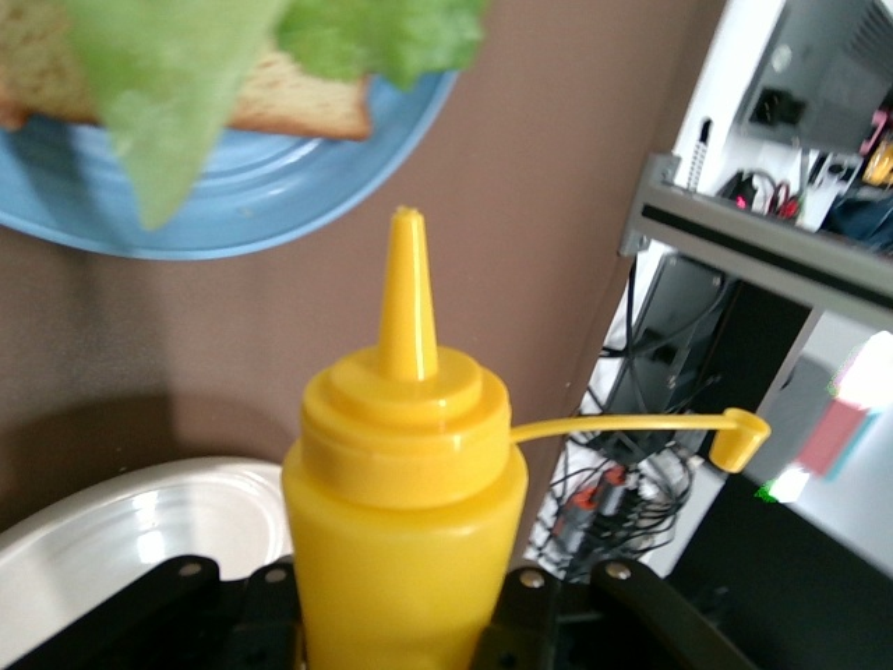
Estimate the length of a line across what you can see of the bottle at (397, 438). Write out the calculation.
True span ≈ 3.6 cm
Edges: (299, 438), (509, 438)
Apparent span = 509 − 299 = 210 px
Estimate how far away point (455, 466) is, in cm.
8.6
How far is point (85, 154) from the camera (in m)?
0.159
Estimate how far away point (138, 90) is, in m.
0.116
